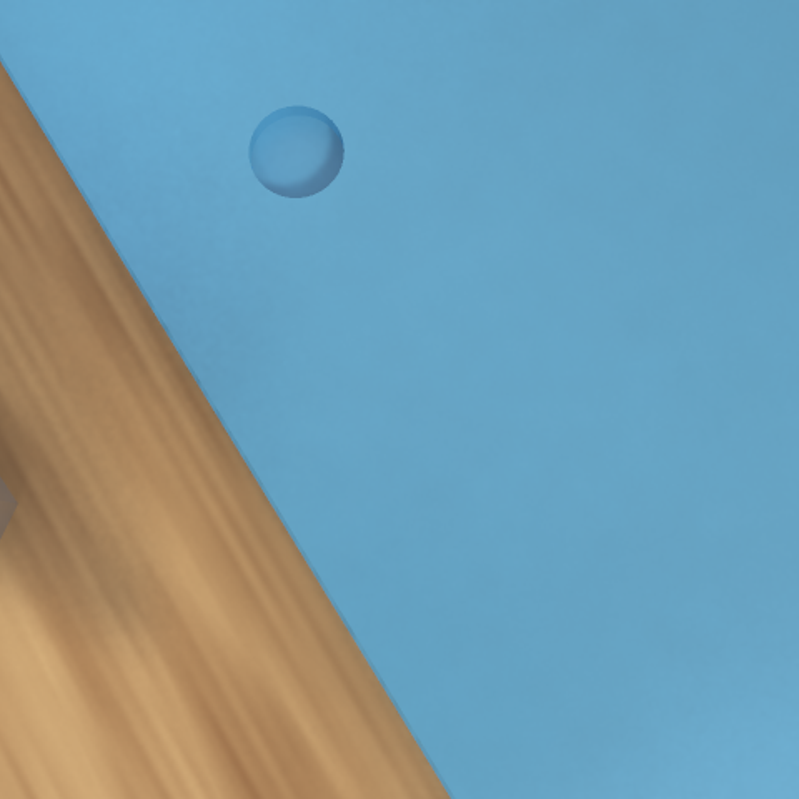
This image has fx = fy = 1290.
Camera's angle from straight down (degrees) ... 8°
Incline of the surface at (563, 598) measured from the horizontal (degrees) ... 0°
